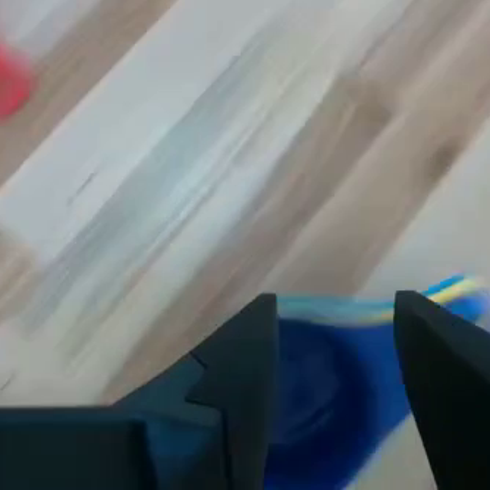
Query: In the gripper's camera frame: up or down to point at the dark blue cup seen at column 323, row 388?
A. up B. down
Result: B
Query: How far does the TCP still need to travel forward to reach the level of the dark blue cup seen at column 323, row 388?
A. 21.5 cm B. 82.9 cm C. 42.3 cm D. 11.0 cm
Result: D
